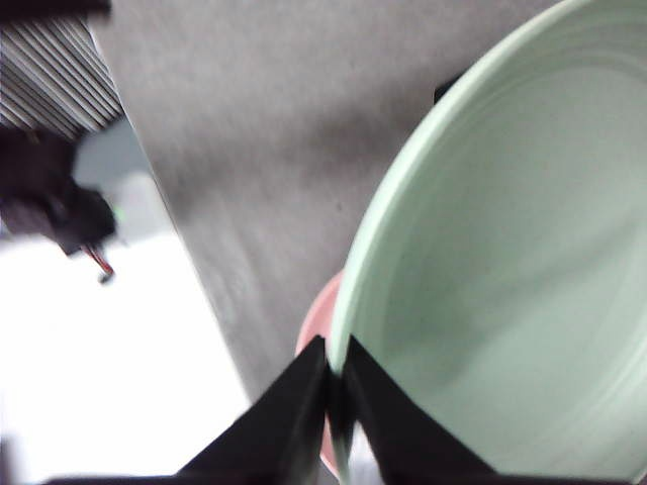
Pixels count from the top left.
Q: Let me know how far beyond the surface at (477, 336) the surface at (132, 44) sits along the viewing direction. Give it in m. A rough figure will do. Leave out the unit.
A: 0.43
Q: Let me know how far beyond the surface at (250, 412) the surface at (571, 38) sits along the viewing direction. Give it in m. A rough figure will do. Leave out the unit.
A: 0.05
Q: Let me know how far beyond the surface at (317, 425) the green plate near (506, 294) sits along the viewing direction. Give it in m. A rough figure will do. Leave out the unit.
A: 0.07
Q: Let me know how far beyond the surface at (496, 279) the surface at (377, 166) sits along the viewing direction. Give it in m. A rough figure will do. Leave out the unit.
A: 0.29
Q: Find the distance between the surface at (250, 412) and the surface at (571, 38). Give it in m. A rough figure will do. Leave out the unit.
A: 0.13
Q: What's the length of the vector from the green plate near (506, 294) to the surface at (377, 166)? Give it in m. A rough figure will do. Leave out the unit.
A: 0.30
